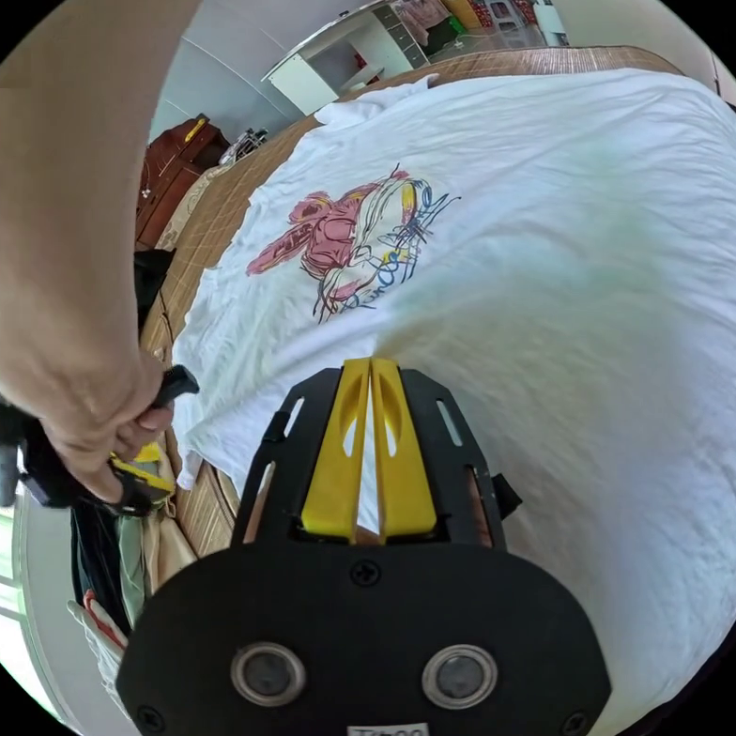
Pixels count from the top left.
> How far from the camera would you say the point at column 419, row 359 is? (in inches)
7.3in
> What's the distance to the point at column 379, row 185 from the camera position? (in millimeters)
283mm
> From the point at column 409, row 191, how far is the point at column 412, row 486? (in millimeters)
290mm
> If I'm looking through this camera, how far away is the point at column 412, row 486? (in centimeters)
7.0cm
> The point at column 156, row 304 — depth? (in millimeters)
1000mm
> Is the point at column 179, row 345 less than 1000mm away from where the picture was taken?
Yes
